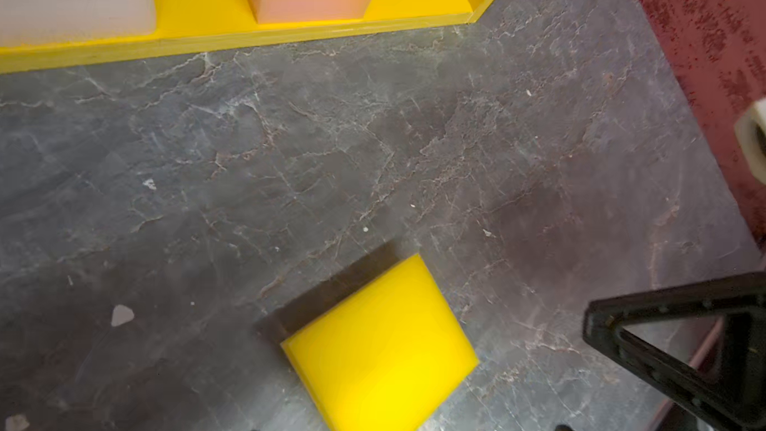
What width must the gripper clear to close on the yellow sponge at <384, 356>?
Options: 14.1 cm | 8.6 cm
8.6 cm

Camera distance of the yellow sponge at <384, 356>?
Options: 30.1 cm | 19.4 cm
19.4 cm

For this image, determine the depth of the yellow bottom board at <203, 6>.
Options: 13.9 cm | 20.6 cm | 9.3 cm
20.6 cm

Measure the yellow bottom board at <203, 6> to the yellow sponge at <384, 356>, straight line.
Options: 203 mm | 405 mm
203 mm

